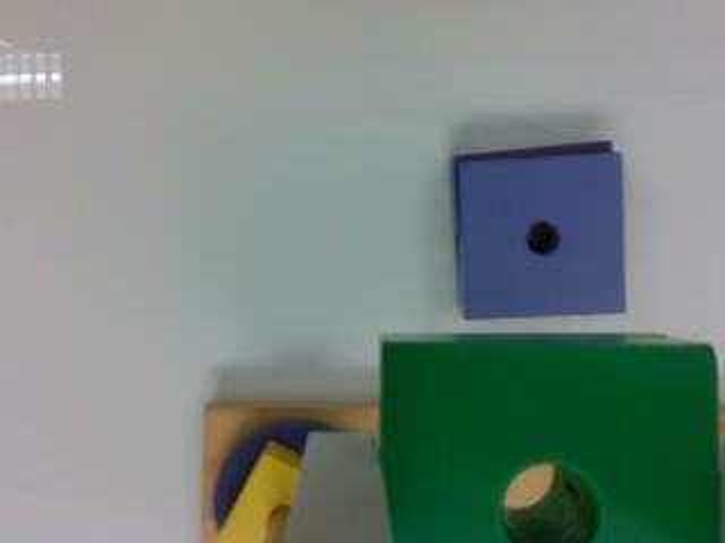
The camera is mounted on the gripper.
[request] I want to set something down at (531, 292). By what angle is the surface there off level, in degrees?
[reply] 2
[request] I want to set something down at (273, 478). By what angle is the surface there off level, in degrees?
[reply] 6
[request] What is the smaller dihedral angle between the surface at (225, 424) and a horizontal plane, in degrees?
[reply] 3
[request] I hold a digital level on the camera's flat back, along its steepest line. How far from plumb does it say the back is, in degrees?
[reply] 86
